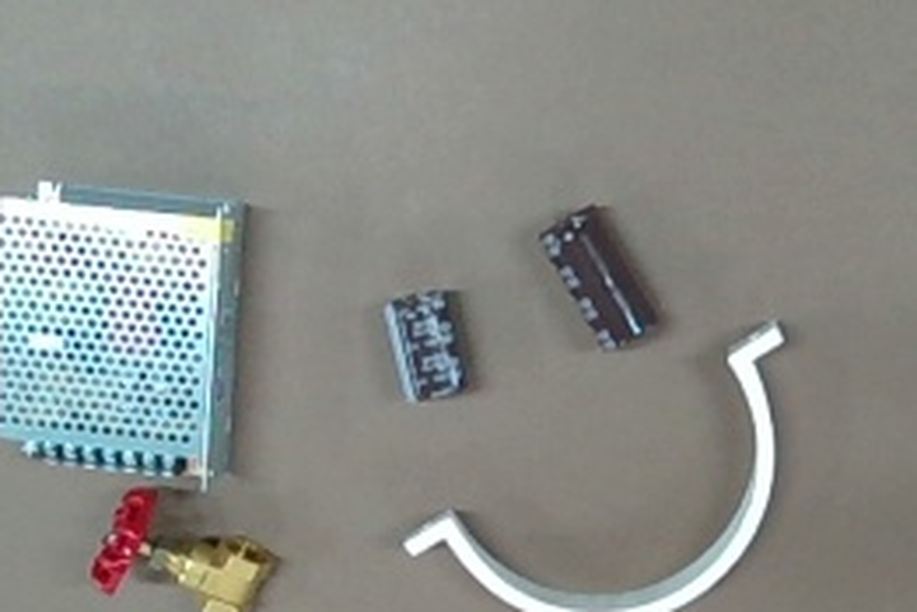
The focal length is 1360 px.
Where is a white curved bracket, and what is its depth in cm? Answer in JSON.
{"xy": [652, 599], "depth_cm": 63.3}
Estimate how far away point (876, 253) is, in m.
0.623
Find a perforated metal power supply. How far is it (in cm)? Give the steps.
Position in the image: (117, 281)
Opposite edges: (106, 471), (123, 192)
Size in the image = √((123 − 106)² + (471 − 192)²) = 280 px
Real size ≈ 12.7 cm
Distance from the camera = focal length × real size ÷ size in the image = 1360 × 12.7 ÷ 280 = 61.7 cm
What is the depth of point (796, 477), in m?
0.640
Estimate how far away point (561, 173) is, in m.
0.622
